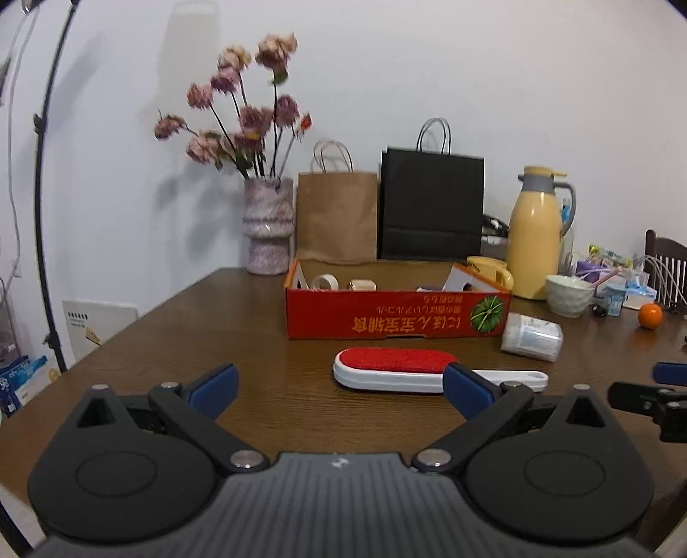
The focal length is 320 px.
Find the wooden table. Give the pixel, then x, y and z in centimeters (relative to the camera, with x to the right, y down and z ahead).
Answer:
[266,335], at (-10.4, 6.9, 43.8)

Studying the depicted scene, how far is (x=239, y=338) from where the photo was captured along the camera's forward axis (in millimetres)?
422

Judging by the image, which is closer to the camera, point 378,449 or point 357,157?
point 378,449

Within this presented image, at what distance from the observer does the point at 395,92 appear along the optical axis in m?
0.76

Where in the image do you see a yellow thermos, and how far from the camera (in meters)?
(537, 234), 0.621 meters

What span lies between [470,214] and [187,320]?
2.186 ft

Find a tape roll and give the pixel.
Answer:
[325,282]

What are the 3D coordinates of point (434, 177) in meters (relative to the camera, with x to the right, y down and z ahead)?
(0.225, -0.262, 0.722)

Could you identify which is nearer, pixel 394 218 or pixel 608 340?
pixel 608 340

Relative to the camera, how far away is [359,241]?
78.8 centimetres

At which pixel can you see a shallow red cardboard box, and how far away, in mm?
[397, 320], 425 mm

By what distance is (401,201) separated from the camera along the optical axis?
0.74m

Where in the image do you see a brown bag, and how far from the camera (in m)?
(337, 215), 0.789 m

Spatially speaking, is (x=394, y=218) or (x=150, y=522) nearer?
(x=150, y=522)

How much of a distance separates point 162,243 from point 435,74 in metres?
0.96

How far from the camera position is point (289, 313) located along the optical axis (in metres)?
0.41

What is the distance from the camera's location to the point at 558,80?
28.36 inches

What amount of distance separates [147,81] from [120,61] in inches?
7.80

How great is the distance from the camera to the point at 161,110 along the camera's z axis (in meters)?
0.77

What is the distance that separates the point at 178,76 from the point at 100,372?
903mm

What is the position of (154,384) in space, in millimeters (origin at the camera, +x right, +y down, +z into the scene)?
(-199, 104, 288)

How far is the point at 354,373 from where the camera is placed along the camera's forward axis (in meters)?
0.30

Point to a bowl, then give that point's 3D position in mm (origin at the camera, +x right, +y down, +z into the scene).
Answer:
(569, 294), at (447, 17, 513)
